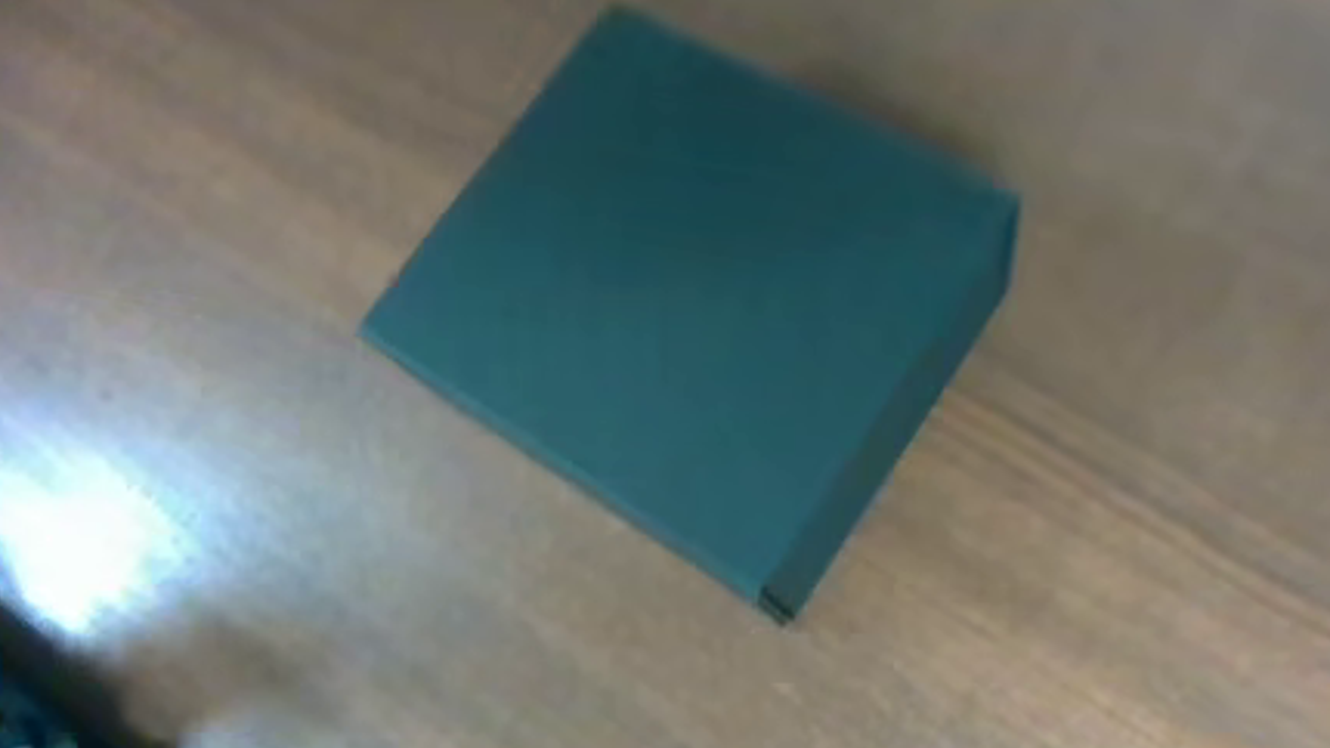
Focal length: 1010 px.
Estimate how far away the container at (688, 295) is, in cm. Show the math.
Actual span ≈ 18.5 cm
Edges: (572, 480), (826, 99)
Span in the image = √((826 − 572)² + (480 − 99)²) = 458 px
Distance from the camera = focal length × actual span / span in the image = 1010 × 18.5 / 458 = 40.8 cm
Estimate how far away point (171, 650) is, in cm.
47.6
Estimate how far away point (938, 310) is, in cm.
37.7
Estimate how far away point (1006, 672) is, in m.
0.414
